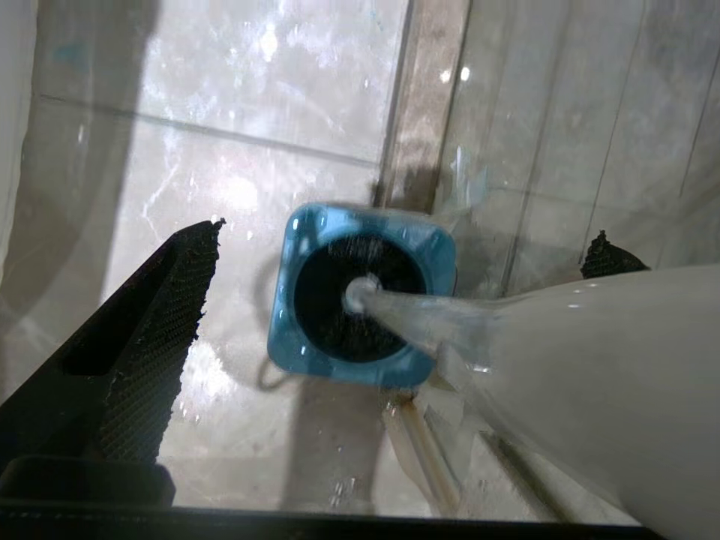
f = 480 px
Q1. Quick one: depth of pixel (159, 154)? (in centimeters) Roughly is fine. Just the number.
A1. 43

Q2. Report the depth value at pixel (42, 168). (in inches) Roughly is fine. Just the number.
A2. 17

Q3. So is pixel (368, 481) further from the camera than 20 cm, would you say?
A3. yes

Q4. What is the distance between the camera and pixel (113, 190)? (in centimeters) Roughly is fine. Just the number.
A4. 43

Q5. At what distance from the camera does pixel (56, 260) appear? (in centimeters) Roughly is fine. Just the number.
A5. 43

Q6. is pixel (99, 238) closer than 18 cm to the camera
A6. no

